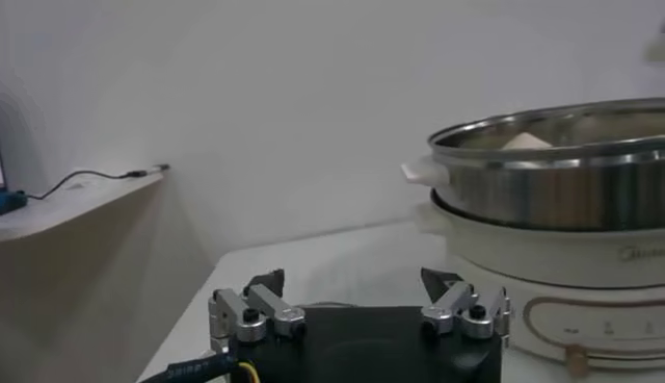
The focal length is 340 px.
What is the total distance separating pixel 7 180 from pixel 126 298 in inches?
14.17

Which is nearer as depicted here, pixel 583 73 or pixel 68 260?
pixel 583 73

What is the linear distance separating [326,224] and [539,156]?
543 mm

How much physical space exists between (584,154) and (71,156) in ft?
2.95

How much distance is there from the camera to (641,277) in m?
0.28

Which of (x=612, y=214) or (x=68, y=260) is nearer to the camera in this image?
(x=612, y=214)

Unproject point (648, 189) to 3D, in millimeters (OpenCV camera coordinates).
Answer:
(239, -4, 258)

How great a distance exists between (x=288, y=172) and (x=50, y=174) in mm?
522

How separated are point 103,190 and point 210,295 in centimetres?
26.8

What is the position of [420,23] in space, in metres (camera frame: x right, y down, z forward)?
(0.166, -0.335, 0.666)

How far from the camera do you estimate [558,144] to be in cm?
49.5

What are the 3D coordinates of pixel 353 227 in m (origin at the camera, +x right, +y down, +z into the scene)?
(0.041, 0.075, 0.784)

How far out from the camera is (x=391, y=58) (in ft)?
2.25

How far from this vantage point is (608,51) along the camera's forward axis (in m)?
0.69

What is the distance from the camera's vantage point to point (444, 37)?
2.211 feet

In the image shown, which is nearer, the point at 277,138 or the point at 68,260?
the point at 277,138

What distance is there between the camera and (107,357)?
2.838 ft

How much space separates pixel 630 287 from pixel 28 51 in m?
1.01

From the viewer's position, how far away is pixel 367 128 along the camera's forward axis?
0.72 metres

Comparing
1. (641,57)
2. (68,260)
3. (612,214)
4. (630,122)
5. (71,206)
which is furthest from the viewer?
(68,260)

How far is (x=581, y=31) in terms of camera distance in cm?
67.4

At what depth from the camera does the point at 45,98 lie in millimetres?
697

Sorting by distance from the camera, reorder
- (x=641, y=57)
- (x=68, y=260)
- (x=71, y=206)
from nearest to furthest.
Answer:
(x=71, y=206) → (x=641, y=57) → (x=68, y=260)
